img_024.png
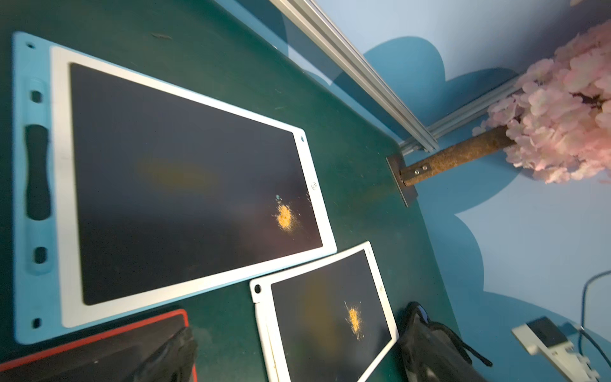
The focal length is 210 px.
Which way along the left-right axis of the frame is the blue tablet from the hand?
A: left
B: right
A
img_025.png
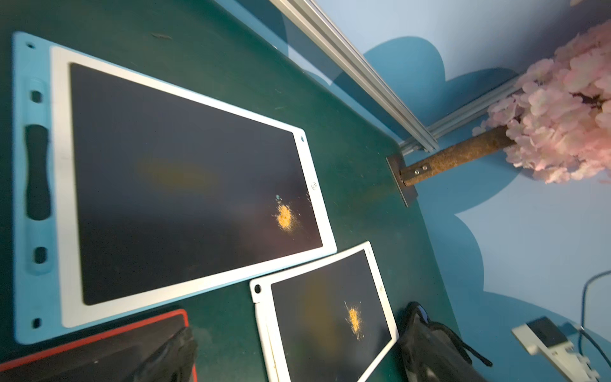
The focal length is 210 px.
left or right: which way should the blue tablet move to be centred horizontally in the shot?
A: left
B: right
B
